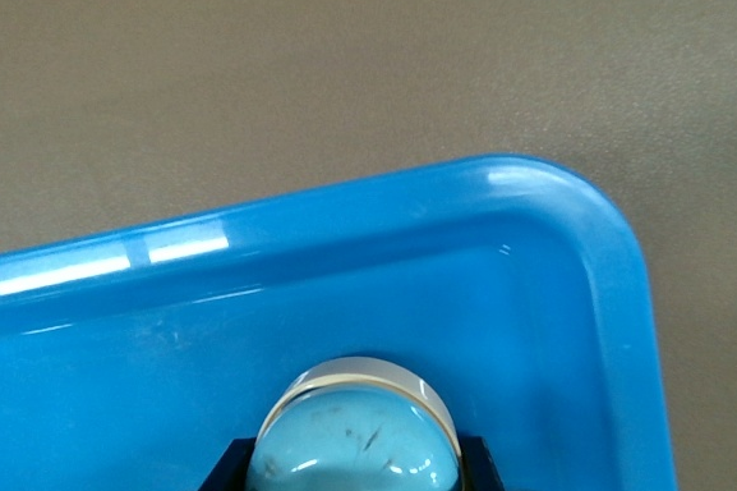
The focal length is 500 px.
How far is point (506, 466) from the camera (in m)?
0.152
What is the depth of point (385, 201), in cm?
11.9
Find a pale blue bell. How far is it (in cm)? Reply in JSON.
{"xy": [355, 473], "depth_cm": 11.5}
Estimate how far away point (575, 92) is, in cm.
14.2
